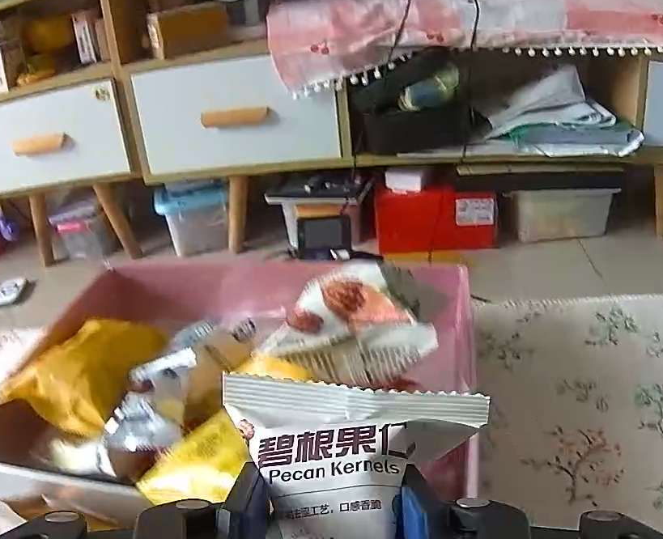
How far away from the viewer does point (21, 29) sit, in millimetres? The depth is 1080 mm.
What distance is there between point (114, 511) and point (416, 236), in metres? It comes to 0.933 m.
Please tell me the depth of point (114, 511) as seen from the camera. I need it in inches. I'd estimate 9.2 in.
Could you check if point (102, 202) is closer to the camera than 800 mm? no
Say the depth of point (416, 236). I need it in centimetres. That's 111.7 cm.
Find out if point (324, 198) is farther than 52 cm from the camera yes
